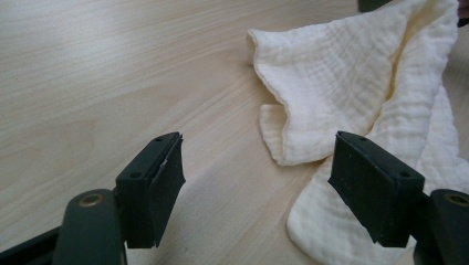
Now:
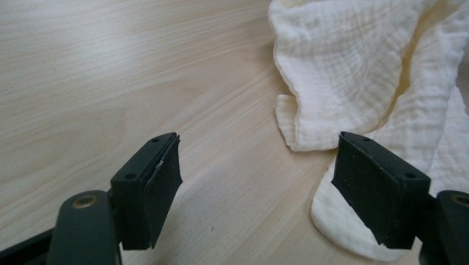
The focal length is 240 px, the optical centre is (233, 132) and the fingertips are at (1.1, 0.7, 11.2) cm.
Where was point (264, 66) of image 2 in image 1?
[245, 70]
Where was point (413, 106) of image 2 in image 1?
[395, 112]
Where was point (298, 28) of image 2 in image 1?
[278, 35]
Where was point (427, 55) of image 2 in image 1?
[412, 60]
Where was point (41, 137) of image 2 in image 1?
out of view
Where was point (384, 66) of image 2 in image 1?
[375, 72]
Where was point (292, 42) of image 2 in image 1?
[274, 49]
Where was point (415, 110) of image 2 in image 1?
[397, 117]
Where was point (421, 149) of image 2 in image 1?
[404, 158]
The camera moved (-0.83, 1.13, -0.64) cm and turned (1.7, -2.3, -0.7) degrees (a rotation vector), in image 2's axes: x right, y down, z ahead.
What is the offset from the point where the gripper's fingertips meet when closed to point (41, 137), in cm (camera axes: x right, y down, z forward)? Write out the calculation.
In image 1: out of view, so can't triangulate
Depth by eye ~ 13.1 cm
Right of the camera = (x - centre x) * depth / focal length = (41 - 233) * 13.1 / 240 = -10.5 cm
Down from the camera = (y - centre y) * depth / focal length = (137 - 132) * 13.1 / 240 = 0.3 cm
From the fingertips = (right, down, depth) - fingertips = (-10.5, 0.3, 13.1) - (1.1, 0.7, 11.2) = (-11.6, -0.4, 1.9) cm
Between the fingers? no
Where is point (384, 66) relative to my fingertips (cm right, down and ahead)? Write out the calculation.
In image 1: (375, 72)
Lens distortion: small
Without the rotation = (375, 72) rotated by (-1.7, 2.3, 0.7) degrees = (388, 80)
Shift in y = 80 - 66 = 14 px
Pixels from centre = 80 - 132 = -52 px
Depth = (focal length * move down - pixels from centre * move ahead) / shift = (240 * 1.13 - (-52) * (-0.64)) / 14 = (271.2 - 33.28) / 14 = 237.92 / 14 = 17.0 cm
Right of the camera = (x - centre x) * depth / focal length = (384 - 233) * 17.0 / 240 = 10.7 cm
Down from the camera = (y - centre y) * depth / focal length = (66 - 132) * 17.0 / 240 = -4.7 cm
From the fingertips = (right, down, depth) - fingertips = (10.7, -4.7, 17.0) - (1.1, 0.7, 11.2) = (9.6, -5.4, 5.8) cm
Between the fingers? no
